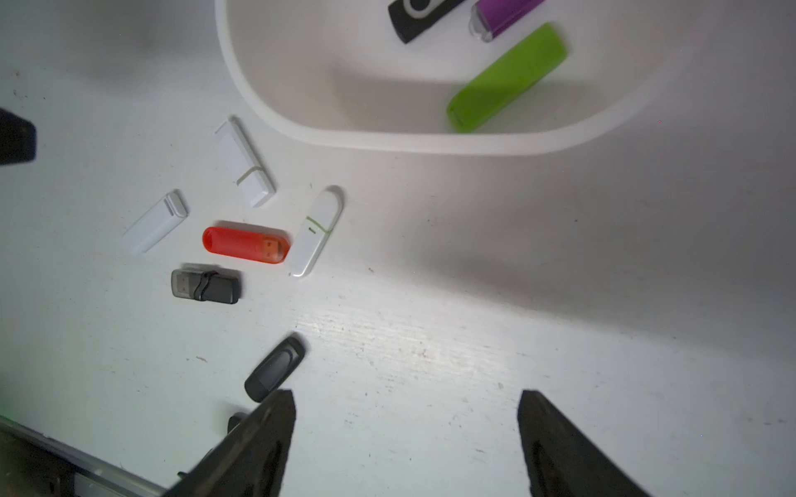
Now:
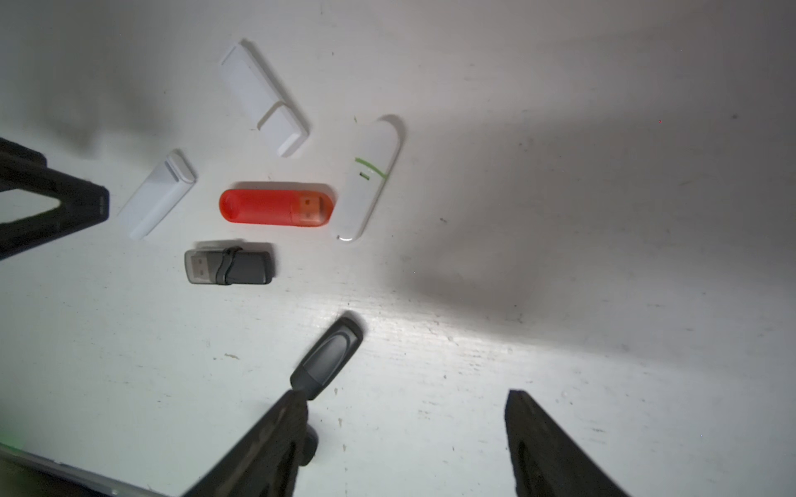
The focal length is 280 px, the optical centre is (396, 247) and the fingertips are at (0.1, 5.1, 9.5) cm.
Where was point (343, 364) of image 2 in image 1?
[287, 375]
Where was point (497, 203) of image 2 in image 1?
[410, 262]
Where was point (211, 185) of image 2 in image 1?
[198, 220]
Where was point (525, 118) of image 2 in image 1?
[432, 202]
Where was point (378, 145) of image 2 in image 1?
[323, 209]
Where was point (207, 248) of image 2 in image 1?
[190, 269]
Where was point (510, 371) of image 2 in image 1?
[416, 395]
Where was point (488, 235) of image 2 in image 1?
[403, 285]
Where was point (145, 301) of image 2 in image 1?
[137, 306]
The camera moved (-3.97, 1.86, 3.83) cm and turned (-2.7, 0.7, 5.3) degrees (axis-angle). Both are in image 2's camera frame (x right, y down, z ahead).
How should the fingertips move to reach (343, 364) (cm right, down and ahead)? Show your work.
Match in image 1: (287, 375)
Lens distortion: small
Corrected for the turn = (287, 375) rotated by (2.7, -0.7, -5.3) degrees = (297, 369)
Shift in x = 297 - 343 = -46 px
Pixels from centre = 297 - 396 = -99 px
Depth = (focal length · move right - pixels from centre · move ahead) / shift = (280 · (-3.97) - (-99) · 3.83) / (-46) = (-1111.6 - (-379.17)) / (-46) = -732.43 / (-46) = 15.9 cm
Right of the camera ≈ -3.0 cm
Down from the camera ≈ 6.2 cm
From the fingertips = (right, down, depth) - fingertips = (-3.0, 6.2, 15.9) - (0.1, 5.1, 9.5) = (-3.1, 1.1, 6.4) cm
Between the fingers? no
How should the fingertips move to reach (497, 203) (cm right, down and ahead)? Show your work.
Match in image 1: (410, 262)
Lens distortion: small
Corrected for the turn = (410, 262) rotated by (2.7, -0.7, -5.3) degrees = (407, 248)
Shift in x = 407 - 497 = -90 px
Pixels from centre = 407 - 396 = 11 px
Depth = (focal length · move right - pixels from centre · move ahead) / shift = (280 · (-3.97) - 11 · 3.83) / (-90) = (-1111.6 - 42.13) / (-90) = -1153.73 / (-90) = 12.8 cm
Right of the camera = (x - centre x) · depth / focal length = (497 - 396) · 12.8 / 280 = 4.6 cm
Down from the camera = (y - centre y) · depth / focal length = (203 - 247) · 12.8 / 280 = -2.0 cm
From the fingertips = (right, down, depth) - fingertips = (4.6, -2.0, 12.8) - (0.1, 5.1, 9.5) = (4.5, -7.1, 3.3) cm
Between the fingers? no
